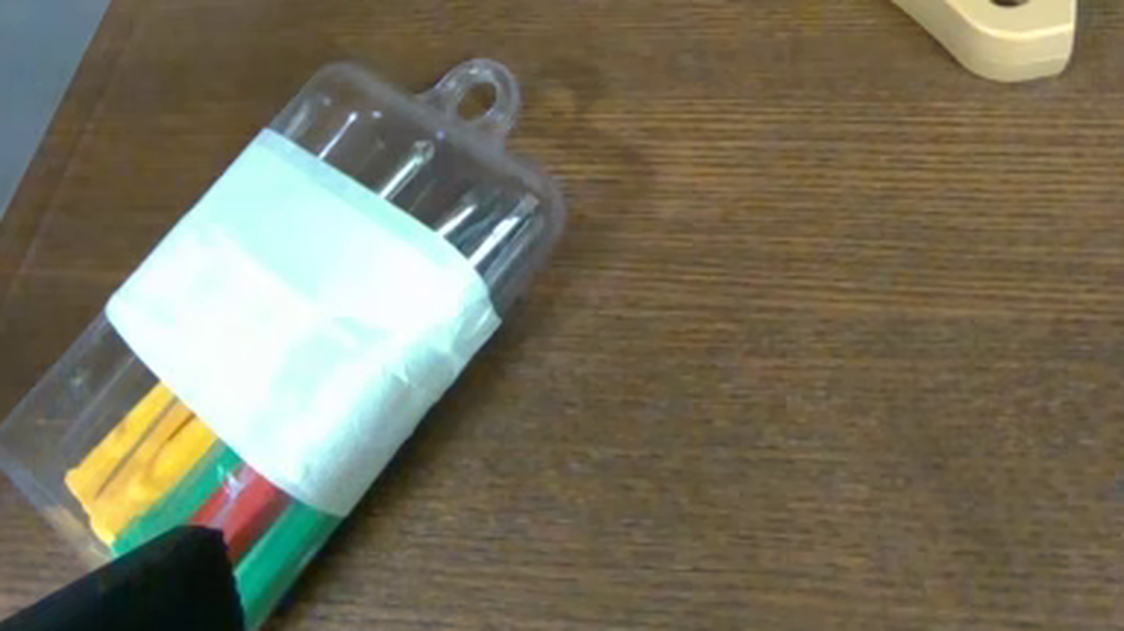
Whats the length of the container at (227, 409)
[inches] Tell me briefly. 4.8 inches, roughly.
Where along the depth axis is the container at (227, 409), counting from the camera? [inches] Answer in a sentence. The depth is 6.9 inches.
